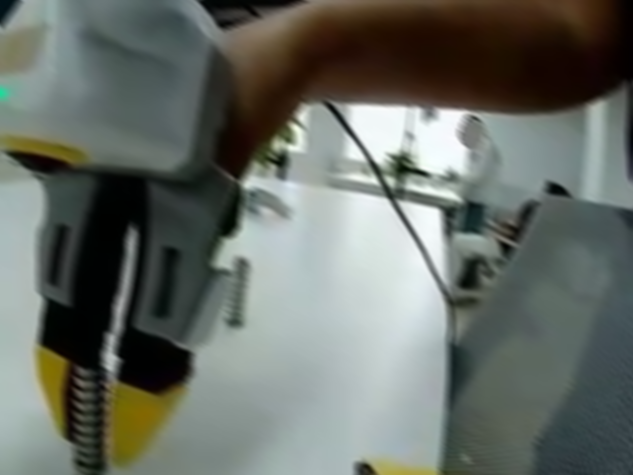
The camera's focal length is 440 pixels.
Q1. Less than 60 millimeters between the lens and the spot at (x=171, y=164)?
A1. No

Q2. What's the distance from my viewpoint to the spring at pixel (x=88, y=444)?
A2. I'd estimate 154 millimeters.

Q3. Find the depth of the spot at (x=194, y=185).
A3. Estimated at 146 millimeters.

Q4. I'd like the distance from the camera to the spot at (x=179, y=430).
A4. That's 212 millimeters.

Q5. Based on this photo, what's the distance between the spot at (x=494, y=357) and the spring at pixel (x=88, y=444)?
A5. Close to 303 millimeters.

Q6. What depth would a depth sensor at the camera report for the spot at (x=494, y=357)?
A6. The camera is 332 millimeters from the spot at (x=494, y=357).

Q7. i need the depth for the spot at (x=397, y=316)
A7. Estimated at 468 millimeters.

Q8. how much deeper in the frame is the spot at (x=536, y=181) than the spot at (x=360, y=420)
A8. Close to 3913 millimeters.

